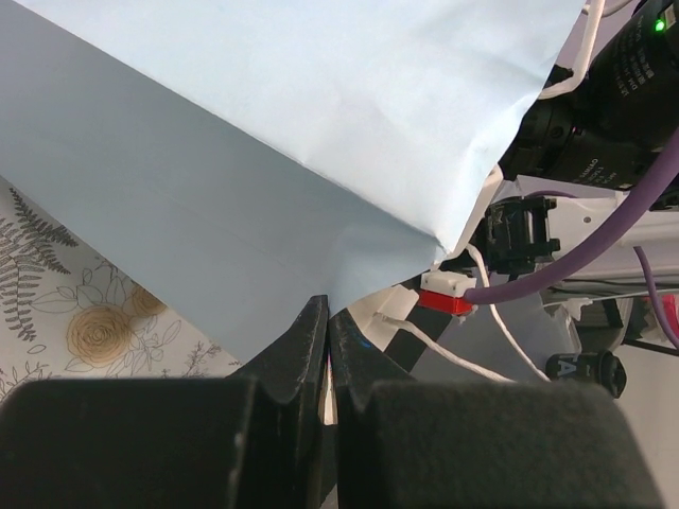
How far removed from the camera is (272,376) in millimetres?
78

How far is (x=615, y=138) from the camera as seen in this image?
7.68 inches

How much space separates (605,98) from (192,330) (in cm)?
29.6

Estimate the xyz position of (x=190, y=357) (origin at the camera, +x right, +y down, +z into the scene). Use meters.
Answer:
(-0.107, 0.076, 0.316)

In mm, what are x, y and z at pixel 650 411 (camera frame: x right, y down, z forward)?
(1237, 594, 1590)

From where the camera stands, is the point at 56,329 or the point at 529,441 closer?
the point at 529,441

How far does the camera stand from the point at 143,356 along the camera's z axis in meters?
0.293

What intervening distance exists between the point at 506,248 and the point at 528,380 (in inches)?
17.05

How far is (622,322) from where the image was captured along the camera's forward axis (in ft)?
3.358

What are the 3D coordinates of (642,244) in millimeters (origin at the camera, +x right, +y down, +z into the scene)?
(313, -14, 414)

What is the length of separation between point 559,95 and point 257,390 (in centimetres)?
21.9

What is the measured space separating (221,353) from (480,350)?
419 millimetres

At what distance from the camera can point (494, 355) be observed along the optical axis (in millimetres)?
640

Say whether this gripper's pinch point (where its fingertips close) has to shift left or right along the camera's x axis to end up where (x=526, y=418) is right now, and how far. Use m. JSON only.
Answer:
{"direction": "right", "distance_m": 0.016}

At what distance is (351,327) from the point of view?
0.112m

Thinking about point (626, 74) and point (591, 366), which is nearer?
point (626, 74)

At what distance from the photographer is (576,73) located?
0.618ft

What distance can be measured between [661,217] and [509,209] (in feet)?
0.483

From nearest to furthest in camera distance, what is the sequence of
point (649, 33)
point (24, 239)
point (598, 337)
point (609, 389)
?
point (649, 33) → point (24, 239) → point (609, 389) → point (598, 337)

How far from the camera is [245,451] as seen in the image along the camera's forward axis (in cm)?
3.1

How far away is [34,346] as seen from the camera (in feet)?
0.823

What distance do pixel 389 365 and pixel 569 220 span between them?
37.2 cm

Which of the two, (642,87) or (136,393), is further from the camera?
(642,87)

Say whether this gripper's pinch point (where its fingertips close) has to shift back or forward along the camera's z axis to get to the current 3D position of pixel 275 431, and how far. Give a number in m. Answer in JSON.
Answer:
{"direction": "back", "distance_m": 0.105}

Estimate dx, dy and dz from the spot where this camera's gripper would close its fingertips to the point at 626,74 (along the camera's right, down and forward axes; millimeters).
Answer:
(121, -92, 17)

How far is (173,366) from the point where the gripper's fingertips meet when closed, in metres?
0.205

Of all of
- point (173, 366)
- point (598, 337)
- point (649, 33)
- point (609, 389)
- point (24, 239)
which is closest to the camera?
point (649, 33)
